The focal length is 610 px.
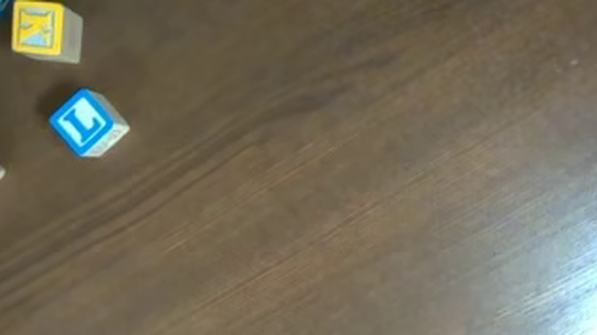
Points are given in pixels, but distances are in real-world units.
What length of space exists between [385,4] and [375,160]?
3.98 inches

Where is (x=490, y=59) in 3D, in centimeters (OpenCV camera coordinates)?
(12.5, -6.9, 40.3)

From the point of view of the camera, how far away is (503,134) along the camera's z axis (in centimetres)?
40.2

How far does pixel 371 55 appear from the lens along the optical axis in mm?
407

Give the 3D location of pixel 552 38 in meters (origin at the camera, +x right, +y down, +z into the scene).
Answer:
(0.164, -0.083, 0.401)

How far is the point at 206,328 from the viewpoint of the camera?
0.410 m

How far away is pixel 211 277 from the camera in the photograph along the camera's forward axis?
0.410 meters

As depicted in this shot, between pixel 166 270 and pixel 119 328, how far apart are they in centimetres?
5.3

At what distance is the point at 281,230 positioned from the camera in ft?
1.341

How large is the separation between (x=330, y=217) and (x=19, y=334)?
230 millimetres

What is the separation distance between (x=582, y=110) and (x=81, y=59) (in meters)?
0.331

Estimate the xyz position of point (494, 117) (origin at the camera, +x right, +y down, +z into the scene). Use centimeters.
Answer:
(12.8, -3.2, 40.2)

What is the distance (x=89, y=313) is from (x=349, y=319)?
17.8 cm

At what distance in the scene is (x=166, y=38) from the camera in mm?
414

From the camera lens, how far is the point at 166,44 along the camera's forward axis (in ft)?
1.359

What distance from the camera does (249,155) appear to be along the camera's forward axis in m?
0.410

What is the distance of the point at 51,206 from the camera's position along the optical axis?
41.7 centimetres

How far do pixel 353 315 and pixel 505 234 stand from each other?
115 mm
